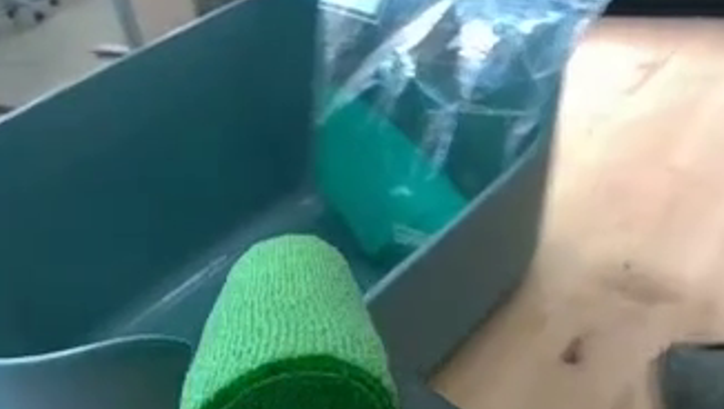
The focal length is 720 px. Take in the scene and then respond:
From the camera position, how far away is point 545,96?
274 mm

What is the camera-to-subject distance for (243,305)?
0.100 metres

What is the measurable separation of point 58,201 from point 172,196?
0.057m

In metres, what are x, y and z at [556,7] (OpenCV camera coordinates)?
(0.068, -0.069, 0.271)

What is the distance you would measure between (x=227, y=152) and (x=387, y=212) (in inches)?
3.45

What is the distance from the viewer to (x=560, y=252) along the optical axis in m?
0.356

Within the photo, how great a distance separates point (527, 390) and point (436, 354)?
0.123ft

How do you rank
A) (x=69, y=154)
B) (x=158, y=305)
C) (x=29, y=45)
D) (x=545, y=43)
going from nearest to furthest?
(x=545, y=43), (x=69, y=154), (x=158, y=305), (x=29, y=45)

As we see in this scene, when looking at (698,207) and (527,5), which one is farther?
(698,207)

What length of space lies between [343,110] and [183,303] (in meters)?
0.127

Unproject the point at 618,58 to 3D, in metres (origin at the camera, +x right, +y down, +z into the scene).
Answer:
(0.176, -0.099, 0.533)

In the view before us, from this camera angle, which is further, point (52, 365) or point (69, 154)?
point (69, 154)

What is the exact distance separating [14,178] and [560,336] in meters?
0.243

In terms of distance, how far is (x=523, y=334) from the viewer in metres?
0.311

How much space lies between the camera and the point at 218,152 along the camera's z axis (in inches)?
14.35

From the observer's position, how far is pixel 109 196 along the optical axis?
33.2cm

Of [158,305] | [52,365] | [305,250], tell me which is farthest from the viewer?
[158,305]

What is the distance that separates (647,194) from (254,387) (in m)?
0.344

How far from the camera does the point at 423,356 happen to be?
0.280 metres

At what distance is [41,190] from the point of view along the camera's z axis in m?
0.309

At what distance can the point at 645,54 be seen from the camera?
1.747 ft

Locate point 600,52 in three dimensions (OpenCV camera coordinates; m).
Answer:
(0.169, -0.107, 0.550)

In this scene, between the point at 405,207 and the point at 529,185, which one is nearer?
the point at 529,185
